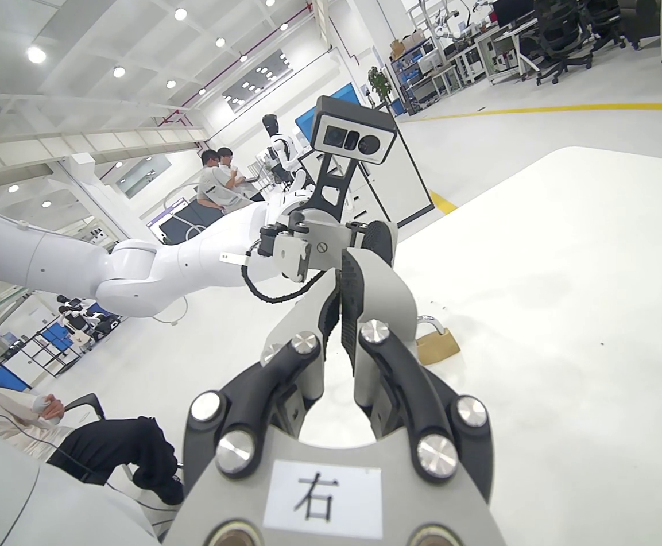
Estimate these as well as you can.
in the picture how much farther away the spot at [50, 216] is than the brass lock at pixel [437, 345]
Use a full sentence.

From the camera, the spot at [50, 216] is more distant than the brass lock at pixel [437, 345] by 14.9 feet.

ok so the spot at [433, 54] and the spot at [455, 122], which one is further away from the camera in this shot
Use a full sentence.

Between the spot at [433, 54] and the spot at [455, 122], the more distant from the lens is the spot at [433, 54].

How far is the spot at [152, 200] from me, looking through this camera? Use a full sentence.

The picture puts the spot at [152, 200] at a depth of 18.8 feet.

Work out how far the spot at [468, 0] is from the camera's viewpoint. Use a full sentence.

The scene depth at the spot at [468, 0] is 15.1 feet.

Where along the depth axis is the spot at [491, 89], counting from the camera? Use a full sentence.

Looking through the camera, the spot at [491, 89] is about 14.3 feet away.

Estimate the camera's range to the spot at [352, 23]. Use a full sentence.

The z-distance from the camera to the spot at [352, 23] is 17.2 feet.

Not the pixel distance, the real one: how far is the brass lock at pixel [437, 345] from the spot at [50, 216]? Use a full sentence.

distance from the brass lock at pixel [437, 345] to the spot at [50, 216] is roughly 24.1 feet

